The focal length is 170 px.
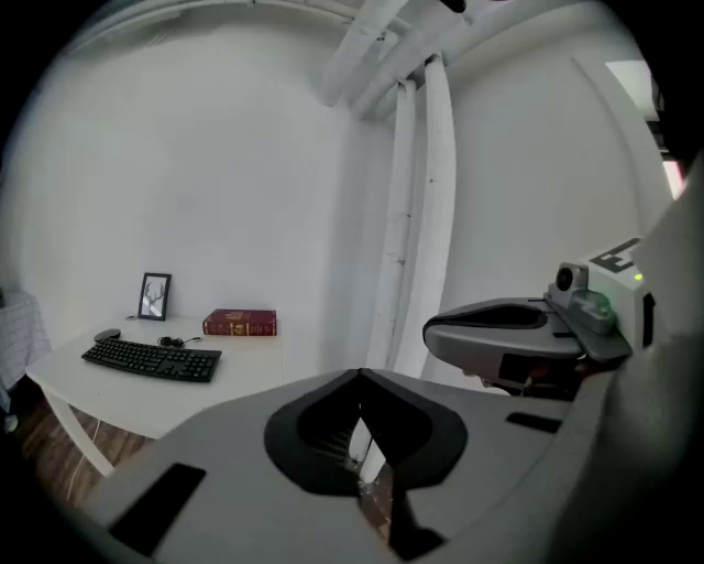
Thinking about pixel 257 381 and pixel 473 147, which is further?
pixel 473 147

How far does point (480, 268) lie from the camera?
1.455 ft

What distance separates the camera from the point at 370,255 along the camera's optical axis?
0.888 metres

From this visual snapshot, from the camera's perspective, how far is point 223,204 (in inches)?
22.65

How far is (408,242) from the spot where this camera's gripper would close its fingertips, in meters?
0.463

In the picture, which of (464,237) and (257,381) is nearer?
(257,381)

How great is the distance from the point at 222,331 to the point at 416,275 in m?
0.669

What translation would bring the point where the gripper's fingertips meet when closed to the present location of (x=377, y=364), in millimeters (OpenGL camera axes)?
(76, -238, -455)

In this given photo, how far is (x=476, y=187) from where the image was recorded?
1.417ft

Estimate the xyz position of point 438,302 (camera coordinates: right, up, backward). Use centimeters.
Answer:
(22.7, -5.0, -42.0)

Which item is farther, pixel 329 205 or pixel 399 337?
pixel 329 205

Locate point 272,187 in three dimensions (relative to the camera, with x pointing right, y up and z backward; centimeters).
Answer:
(-37.5, 43.8, -65.0)

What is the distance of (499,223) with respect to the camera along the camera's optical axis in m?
0.395

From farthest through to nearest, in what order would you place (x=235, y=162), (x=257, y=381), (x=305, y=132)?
(x=305, y=132)
(x=235, y=162)
(x=257, y=381)

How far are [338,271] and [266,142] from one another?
2.418 feet

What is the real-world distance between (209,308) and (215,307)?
2.8 centimetres

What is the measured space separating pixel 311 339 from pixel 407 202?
75.0 centimetres

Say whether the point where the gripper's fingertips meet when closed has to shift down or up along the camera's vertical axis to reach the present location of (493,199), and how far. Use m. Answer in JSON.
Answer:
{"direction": "up", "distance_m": 0.319}

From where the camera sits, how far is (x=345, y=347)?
0.897 m

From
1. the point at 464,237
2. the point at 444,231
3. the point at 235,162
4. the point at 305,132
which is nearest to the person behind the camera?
the point at 444,231

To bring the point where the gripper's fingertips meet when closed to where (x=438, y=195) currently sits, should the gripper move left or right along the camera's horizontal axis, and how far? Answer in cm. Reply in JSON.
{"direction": "right", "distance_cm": 21.8}

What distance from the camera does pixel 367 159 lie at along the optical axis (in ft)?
2.651

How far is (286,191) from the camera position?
2.225 ft

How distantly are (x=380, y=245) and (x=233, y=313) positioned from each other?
2.593ft

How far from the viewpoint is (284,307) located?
29.27 inches

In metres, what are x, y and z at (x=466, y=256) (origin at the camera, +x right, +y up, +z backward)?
(0.362, 0.089, -0.472)

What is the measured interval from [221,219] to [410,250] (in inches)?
30.62
